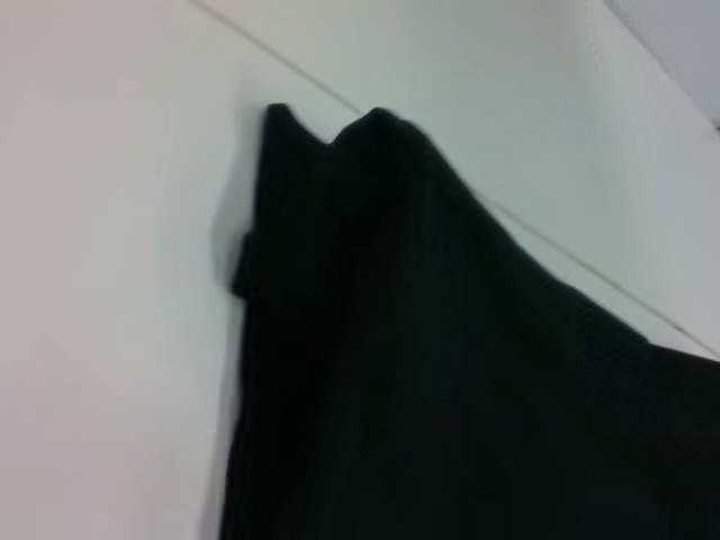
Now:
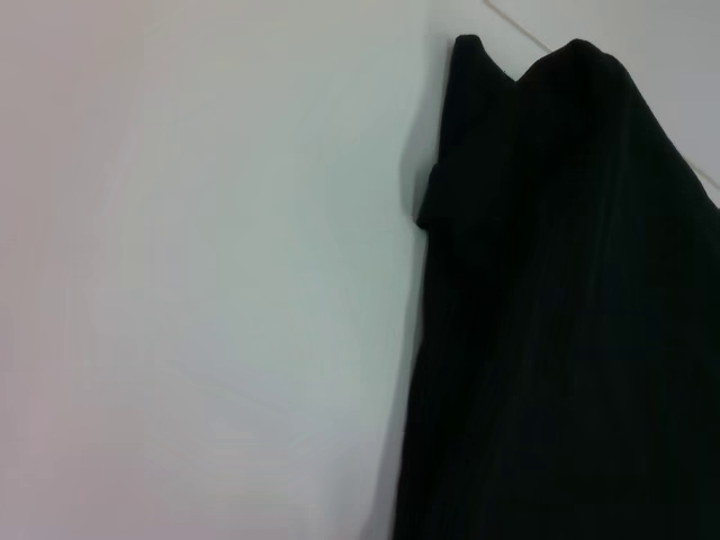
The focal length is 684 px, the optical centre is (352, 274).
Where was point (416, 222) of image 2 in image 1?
[232, 290]
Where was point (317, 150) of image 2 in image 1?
[116, 219]
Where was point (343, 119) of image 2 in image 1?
[147, 186]
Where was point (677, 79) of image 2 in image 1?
[496, 135]
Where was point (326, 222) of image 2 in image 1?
[127, 296]
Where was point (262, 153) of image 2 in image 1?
[47, 226]
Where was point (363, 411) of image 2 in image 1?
[173, 501]
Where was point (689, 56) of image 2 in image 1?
[506, 113]
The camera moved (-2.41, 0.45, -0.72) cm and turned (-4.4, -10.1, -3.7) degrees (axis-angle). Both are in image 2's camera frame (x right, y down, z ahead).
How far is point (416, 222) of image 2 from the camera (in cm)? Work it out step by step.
In image 1: (232, 290)
Lens distortion: small
Corrected for the turn = (232, 290) rotated by (4.4, 10.1, 3.7) degrees = (355, 234)
Parallax in x = 355 - 416 = -61 px
Pixels from centre = 355 - 352 = 3 px
Depth = (focal length * move right - pixels from centre * move ahead) / parallax = (684 * (-2.41) - 3 * (-0.72)) / (-61) = (-1648.44 - (-2.16)) / (-61) = -1646.28 / (-61) = 27.0 cm
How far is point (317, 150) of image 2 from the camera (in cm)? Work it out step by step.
In image 1: (116, 219)
Lens distortion: small
Corrected for the turn = (116, 219) rotated by (4.4, 10.1, 3.7) degrees = (248, 158)
Parallax in x = 248 - 317 = -69 px
Pixels from centre = 248 - 352 = -104 px
Depth = (focal length * move right - pixels from centre * move ahead) / parallax = (684 * (-2.41) - (-104) * (-0.72)) / (-69) = (-1648.44 - 74.88) / (-69) = -1723.32 / (-69) = 25.0 cm
